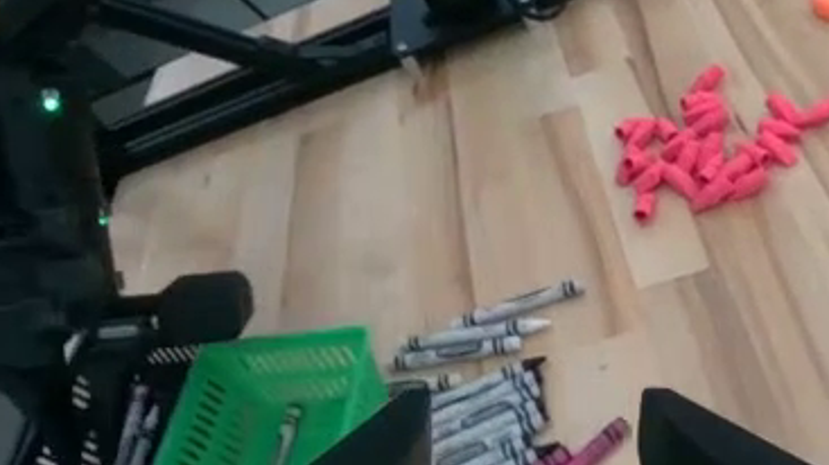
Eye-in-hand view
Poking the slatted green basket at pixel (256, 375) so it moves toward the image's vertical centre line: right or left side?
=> left
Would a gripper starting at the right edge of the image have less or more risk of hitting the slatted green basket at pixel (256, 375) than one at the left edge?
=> less
